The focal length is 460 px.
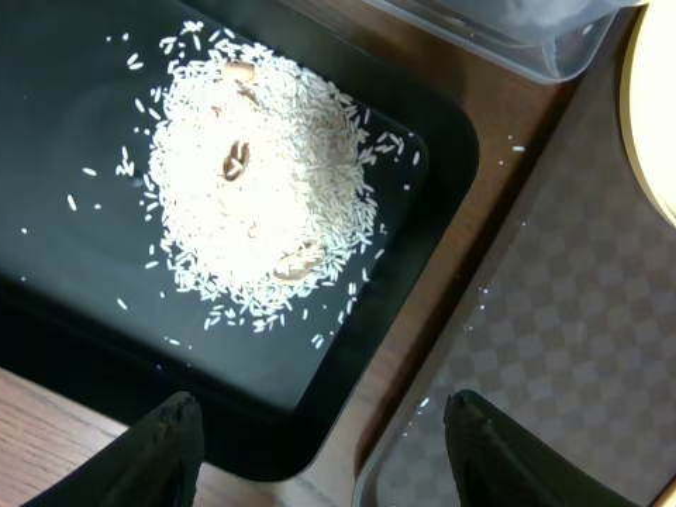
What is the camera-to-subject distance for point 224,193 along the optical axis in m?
0.218

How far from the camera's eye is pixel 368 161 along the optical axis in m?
0.224

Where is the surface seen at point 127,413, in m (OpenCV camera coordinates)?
(-0.093, 0.071, 0.197)

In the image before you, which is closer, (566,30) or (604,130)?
(566,30)

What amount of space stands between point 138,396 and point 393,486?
5.65 inches

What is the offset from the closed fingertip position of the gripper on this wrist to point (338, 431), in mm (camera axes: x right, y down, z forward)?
(5, 62, 152)

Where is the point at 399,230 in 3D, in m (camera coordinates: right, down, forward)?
(0.030, -0.012, 0.230)

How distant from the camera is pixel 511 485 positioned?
6.7cm

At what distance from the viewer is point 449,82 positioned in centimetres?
22.5

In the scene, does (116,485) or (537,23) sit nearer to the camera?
(116,485)

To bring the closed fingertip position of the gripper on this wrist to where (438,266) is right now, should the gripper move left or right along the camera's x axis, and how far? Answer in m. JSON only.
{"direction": "right", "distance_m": 0.056}

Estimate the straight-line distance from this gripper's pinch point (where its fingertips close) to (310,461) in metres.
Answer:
0.122

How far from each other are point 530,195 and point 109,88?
0.211 meters

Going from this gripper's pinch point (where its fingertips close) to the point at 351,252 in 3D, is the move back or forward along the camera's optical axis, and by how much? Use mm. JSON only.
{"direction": "forward", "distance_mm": 134}

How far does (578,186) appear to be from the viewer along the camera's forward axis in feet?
0.767

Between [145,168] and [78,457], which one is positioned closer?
[145,168]

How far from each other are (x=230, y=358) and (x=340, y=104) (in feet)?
0.452

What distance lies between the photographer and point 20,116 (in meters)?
0.209

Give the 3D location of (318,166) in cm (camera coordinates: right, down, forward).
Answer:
(-0.9, -4.1, 22.0)

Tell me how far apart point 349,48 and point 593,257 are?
162 millimetres

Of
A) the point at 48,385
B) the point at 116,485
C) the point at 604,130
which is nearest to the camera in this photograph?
the point at 116,485

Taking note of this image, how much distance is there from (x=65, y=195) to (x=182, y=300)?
76 mm

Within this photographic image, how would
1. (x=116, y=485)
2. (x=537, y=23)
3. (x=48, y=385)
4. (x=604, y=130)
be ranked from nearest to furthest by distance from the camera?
(x=116, y=485) < (x=48, y=385) < (x=537, y=23) < (x=604, y=130)

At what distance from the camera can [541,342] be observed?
0.244 m

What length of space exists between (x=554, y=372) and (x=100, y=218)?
0.808ft

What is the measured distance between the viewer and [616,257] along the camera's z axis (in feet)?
0.790

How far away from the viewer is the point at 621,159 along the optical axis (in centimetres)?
23.4
